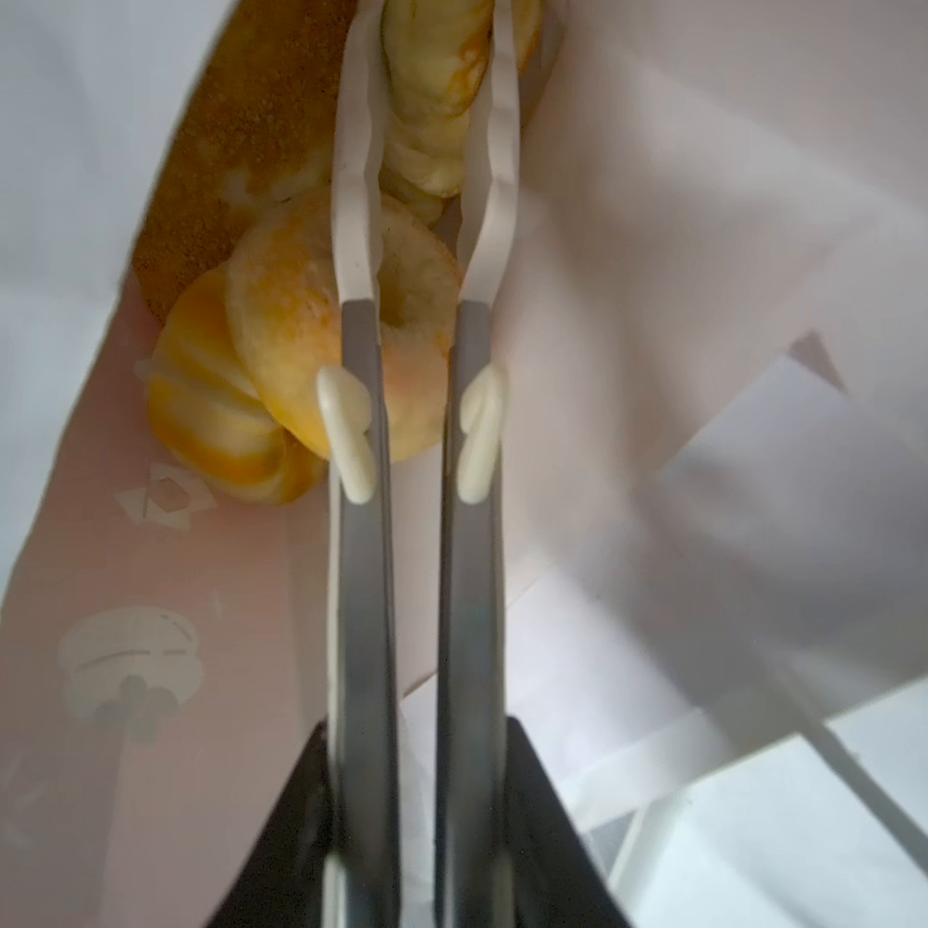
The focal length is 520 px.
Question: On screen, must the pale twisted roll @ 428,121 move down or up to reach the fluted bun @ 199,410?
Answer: down

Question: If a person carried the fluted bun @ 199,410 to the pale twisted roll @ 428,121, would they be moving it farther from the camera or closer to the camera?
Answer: closer

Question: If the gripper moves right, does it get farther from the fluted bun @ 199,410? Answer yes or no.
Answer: yes

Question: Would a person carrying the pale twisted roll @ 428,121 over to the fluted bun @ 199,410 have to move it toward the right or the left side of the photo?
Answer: left

